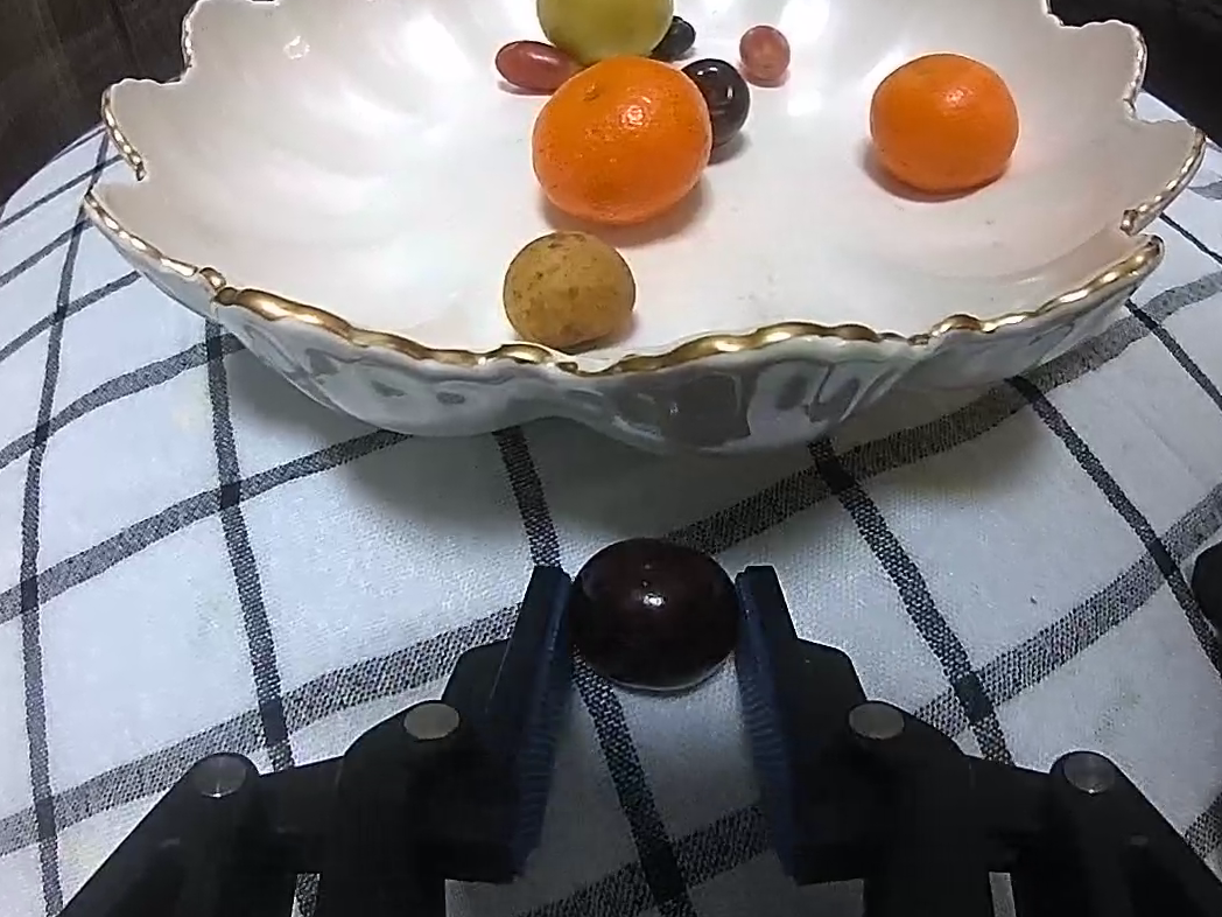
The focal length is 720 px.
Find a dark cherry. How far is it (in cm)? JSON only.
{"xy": [657, 628], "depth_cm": 10.9}
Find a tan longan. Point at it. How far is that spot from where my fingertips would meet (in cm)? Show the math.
Where the fingertips would meet: at (649, 594), depth ≈ 13.1 cm
Tan longan: at (568, 287), depth ≈ 14.2 cm
Ahead = object depth - fingertip depth = 14.2 - 13.1 = 1.1 cm
Right of the fingertips ≈ -1.6 cm
Down from the fingertips ≈ -5.9 cm
Total distance = √(ahead² + right² + down²) = √(1.1² + (-1.6)² + (-5.9)²) = 6.2 cm
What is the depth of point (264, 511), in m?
0.136
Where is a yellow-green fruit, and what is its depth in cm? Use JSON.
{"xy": [604, 2], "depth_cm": 21.4}
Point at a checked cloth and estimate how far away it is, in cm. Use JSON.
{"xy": [195, 604], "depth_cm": 12.2}
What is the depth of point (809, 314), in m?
0.165
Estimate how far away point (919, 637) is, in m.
0.123
